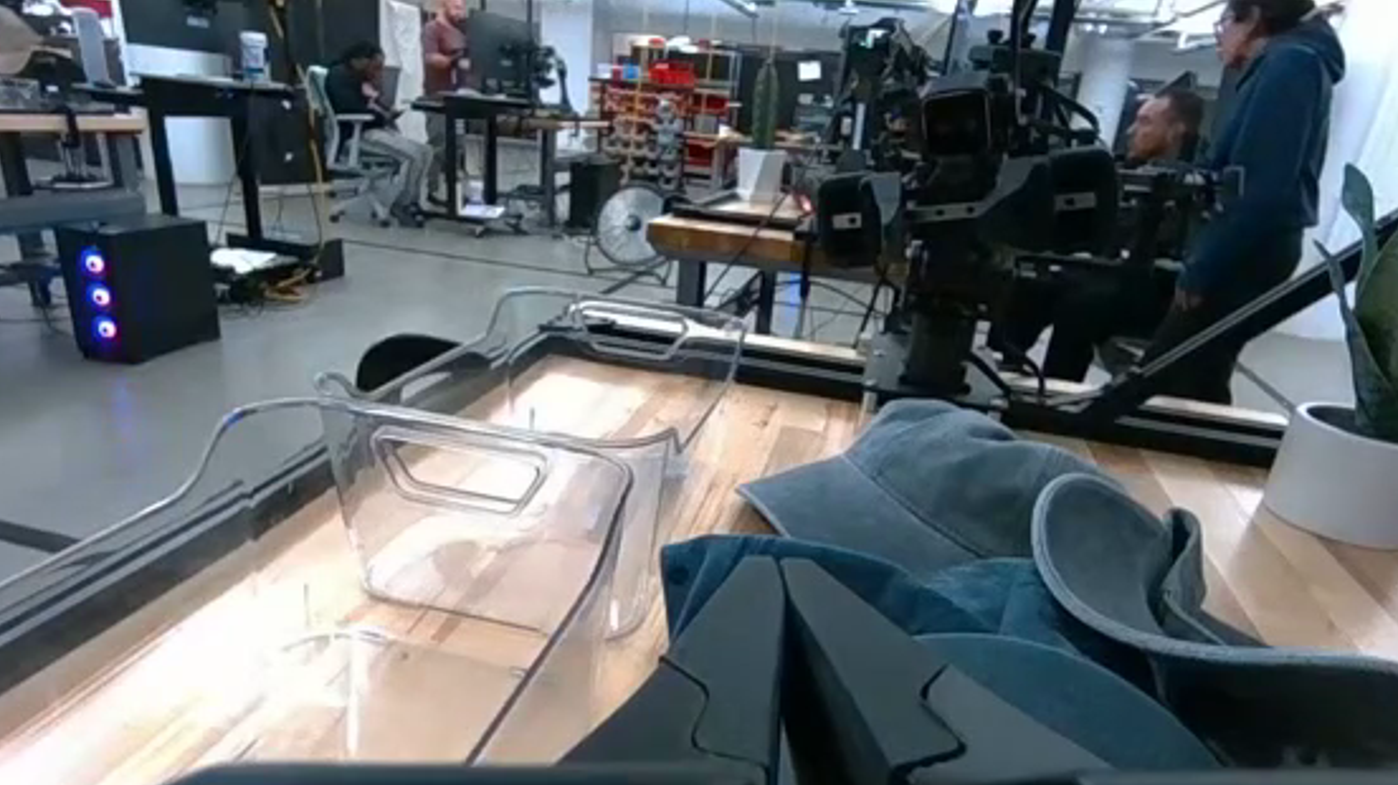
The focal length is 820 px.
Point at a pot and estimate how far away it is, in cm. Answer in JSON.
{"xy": [1353, 487], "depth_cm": 56.4}
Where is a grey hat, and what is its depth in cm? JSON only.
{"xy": [920, 500], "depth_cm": 45.2}
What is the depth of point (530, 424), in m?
0.66
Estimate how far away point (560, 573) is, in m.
0.37
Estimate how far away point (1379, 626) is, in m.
0.47
